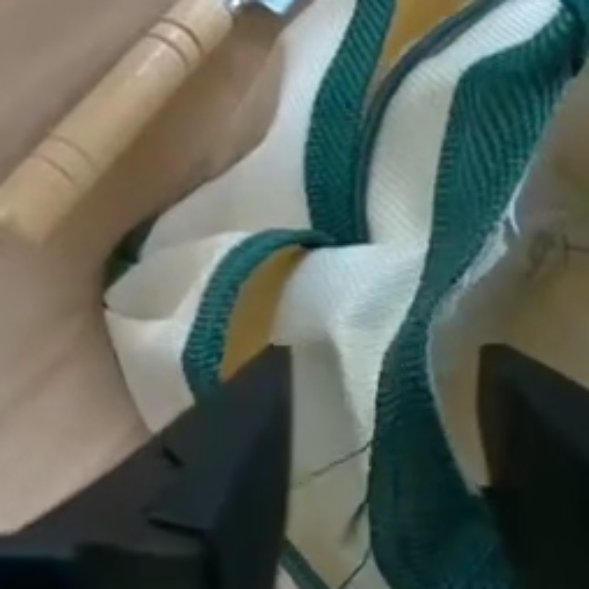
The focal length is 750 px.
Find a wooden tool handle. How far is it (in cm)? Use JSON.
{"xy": [28, 205], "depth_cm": 19.1}
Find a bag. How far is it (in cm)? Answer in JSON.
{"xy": [525, 126], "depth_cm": 10.7}
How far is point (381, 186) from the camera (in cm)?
12.5
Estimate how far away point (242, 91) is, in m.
0.23
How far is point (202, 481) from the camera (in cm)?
6.6
